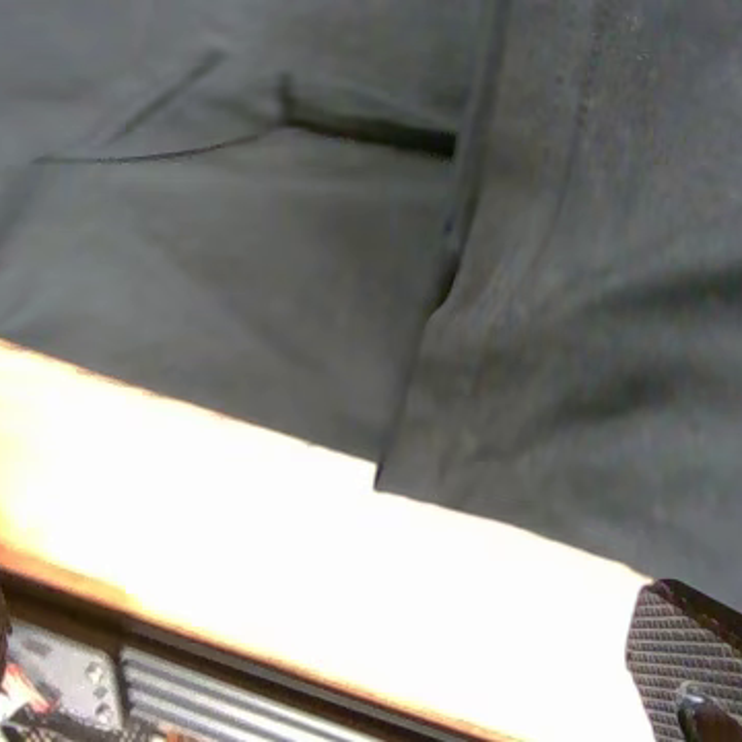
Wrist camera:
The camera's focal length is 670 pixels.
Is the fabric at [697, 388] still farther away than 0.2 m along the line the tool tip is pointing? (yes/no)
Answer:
No
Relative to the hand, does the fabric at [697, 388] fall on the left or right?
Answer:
right
